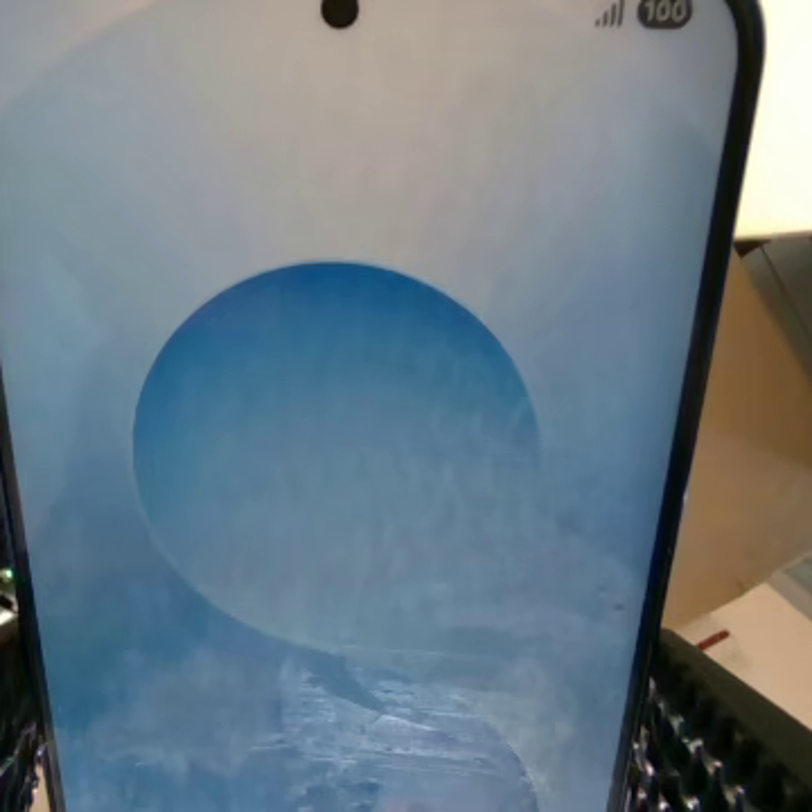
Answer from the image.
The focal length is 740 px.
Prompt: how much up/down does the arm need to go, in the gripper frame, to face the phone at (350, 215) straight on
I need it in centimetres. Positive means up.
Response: +5.8

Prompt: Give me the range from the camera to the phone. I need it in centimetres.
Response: 7.1

